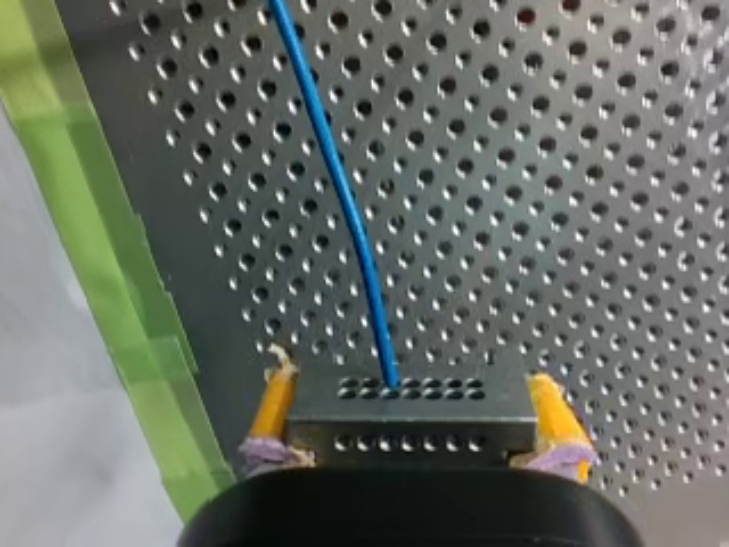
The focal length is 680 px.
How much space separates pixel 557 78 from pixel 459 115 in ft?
0.153

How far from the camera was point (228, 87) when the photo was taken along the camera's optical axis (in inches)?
12.16

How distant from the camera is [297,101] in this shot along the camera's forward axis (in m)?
0.315

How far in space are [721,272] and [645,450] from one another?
11.3 centimetres

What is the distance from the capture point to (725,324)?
0.349m

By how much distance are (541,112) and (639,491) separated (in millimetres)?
234

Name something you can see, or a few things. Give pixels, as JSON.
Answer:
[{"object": "grey perforated connector", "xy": [408, 409]}, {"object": "blue cable", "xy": [345, 192]}]

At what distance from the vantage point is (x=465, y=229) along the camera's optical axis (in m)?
0.334

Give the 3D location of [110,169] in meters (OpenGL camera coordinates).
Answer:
(-0.117, 0.048, -0.327)

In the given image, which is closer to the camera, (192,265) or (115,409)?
(192,265)

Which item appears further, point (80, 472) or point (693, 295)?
point (80, 472)

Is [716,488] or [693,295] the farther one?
[716,488]

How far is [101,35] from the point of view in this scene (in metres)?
0.302

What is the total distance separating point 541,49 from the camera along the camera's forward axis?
11.73 inches

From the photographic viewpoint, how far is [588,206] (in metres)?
0.325

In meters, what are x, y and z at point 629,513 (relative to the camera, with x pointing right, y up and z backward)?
(0.160, -0.145, -0.402)

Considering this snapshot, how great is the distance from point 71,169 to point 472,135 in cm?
18.5

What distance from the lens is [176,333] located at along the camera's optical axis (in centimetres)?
36.2
